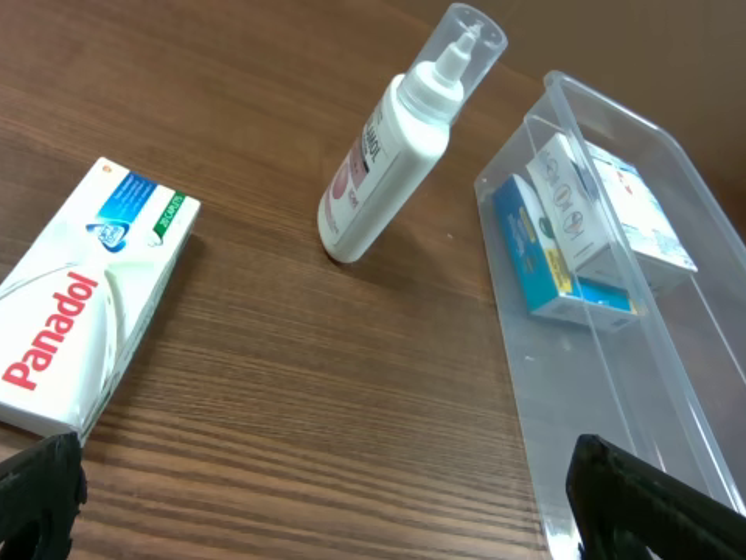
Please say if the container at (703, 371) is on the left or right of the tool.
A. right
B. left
A
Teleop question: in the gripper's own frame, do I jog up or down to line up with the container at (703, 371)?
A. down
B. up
A
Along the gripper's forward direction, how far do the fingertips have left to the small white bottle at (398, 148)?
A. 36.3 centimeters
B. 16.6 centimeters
B
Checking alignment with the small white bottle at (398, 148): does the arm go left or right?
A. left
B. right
B
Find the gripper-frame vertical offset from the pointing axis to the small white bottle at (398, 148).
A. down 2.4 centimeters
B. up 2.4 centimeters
B
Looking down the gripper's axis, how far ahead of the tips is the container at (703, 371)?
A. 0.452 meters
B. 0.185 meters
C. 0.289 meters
B
